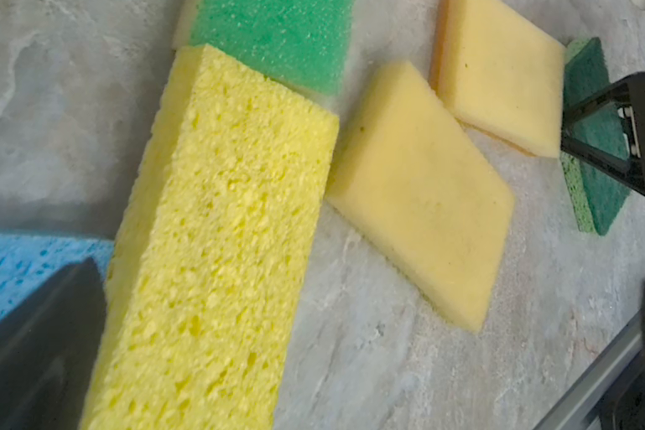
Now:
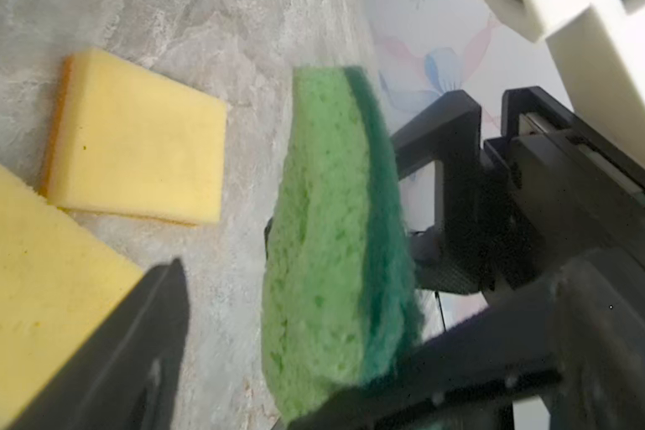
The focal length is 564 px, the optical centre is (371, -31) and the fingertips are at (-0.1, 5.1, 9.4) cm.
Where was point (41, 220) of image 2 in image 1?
[441, 120]
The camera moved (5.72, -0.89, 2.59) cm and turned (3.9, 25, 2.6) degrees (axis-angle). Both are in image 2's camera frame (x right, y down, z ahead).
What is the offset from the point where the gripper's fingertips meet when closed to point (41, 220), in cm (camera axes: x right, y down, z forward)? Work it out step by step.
Same point in image 1: (441, 120)
Lens distortion: small
Corrected for the turn = (441, 120) rotated by (-3.9, -25, -2.6) degrees = (196, 172)
Parallax in x = 196 - 41 = 155 px
Pixels from centre = 196 - 371 = -175 px
Depth = (focal length * move right - pixels from centre * move ahead) / parallax = (564 * 5.72 - (-175) * 2.59) / 155 = (3226.08 - (-453.25)) / 155 = 3679.33 / 155 = 23.7 cm
Right of the camera ≈ -13.8 cm
Down from the camera ≈ 9.9 cm
From the fingertips = (right, down, depth) - fingertips = (-13.8, 9.9, 23.7) - (-0.1, 5.1, 9.4) = (-13.7, 4.8, 14.3) cm
Is that point where the fingertips would close? no
